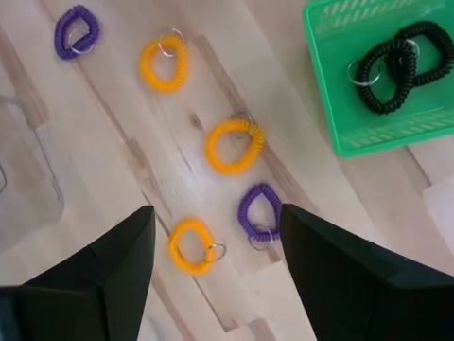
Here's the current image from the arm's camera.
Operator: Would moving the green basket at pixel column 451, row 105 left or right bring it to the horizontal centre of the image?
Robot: left
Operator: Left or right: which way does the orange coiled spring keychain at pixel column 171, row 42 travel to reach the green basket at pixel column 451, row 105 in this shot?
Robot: right
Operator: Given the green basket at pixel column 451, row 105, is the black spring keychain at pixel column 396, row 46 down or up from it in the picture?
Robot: up
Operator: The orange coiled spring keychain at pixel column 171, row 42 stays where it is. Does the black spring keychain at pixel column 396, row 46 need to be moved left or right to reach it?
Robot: left
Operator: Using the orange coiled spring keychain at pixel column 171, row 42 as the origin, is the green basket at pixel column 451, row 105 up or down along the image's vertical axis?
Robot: down
